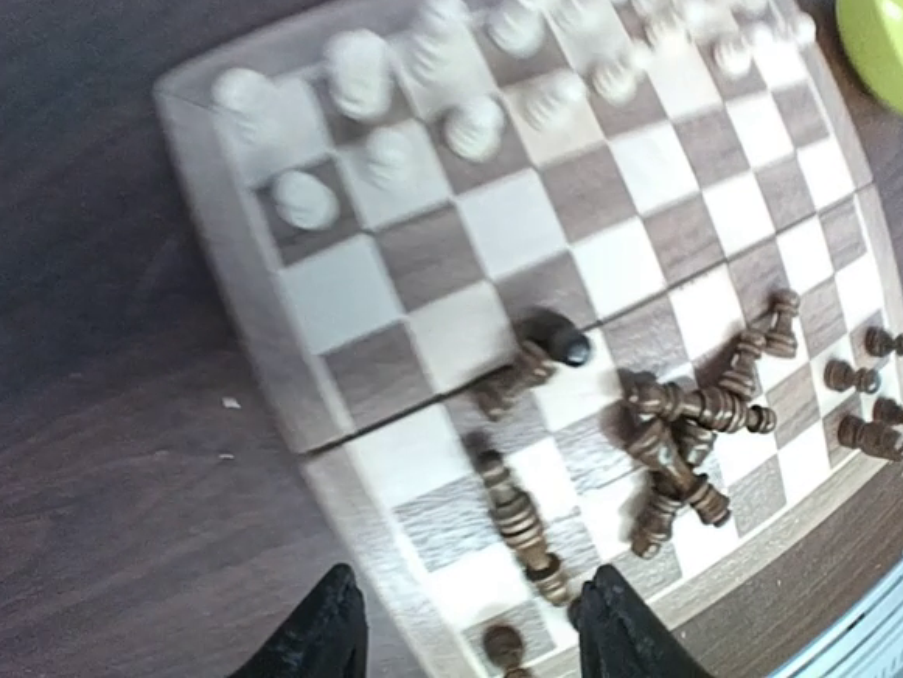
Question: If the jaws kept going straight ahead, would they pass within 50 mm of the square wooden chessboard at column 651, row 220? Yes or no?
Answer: No

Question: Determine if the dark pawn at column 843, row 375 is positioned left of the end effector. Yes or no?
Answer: No

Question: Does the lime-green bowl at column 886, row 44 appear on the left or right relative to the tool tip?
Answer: right

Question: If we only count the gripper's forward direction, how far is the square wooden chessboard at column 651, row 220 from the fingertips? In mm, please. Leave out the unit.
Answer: 119

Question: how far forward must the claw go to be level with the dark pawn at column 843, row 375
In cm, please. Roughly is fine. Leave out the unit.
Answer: 10

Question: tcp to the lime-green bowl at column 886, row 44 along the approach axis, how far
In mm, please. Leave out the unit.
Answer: 164

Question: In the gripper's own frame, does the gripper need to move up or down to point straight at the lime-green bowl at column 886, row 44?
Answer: up

